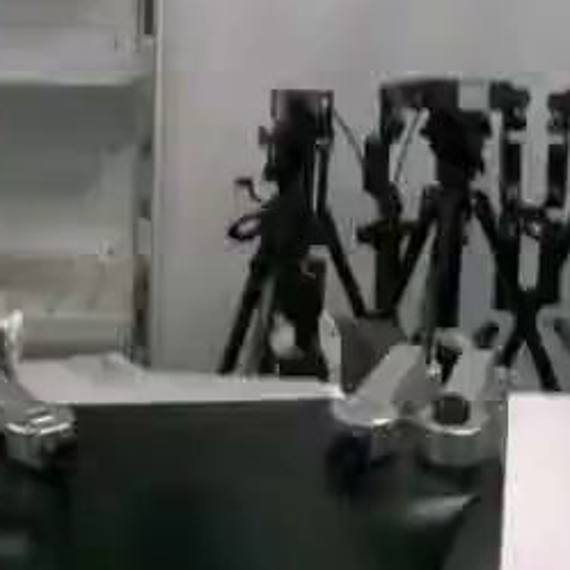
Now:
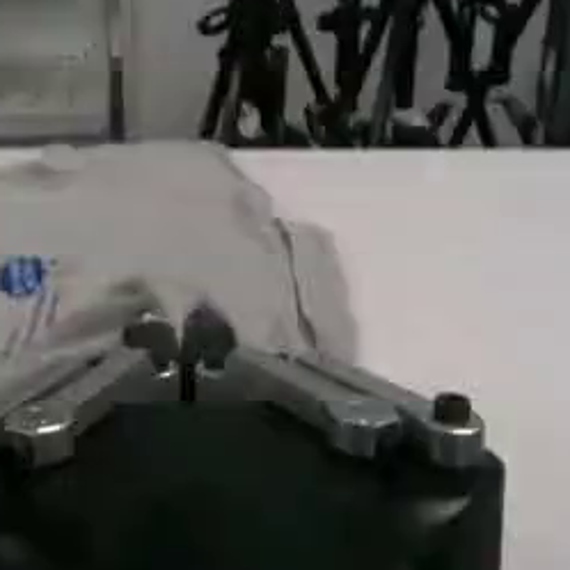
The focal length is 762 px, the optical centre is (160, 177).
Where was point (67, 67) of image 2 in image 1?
[92, 267]
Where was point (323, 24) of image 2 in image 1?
[362, 235]
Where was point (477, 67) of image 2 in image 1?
[524, 287]
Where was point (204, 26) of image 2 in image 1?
[236, 232]
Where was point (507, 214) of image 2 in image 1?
out of view
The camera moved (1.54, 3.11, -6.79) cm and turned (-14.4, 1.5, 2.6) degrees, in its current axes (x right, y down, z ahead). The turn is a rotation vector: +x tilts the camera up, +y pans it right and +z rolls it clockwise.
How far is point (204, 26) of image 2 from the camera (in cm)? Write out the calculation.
In image 1: (236, 232)
Lens distortion: small
Without the rotation = (236, 232) rotated by (14.4, -1.5, -2.6) degrees = (215, 36)
Disparity in x = 215 - 204 = 11 px
Pixels from centre = 215 - 160 = 55 px
Depth = (focal length * move right - pixels from centre * move ahead) / disparity = (762 * 1.54 - 55 * (-6.79)) / 11 = (1173.48 - (-373.45)) / 11 = 1546.93 / 11 = 140.6 cm
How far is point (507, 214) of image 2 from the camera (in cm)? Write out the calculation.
In image 1: out of view, so can't triangulate
Depth: about 61.2 cm
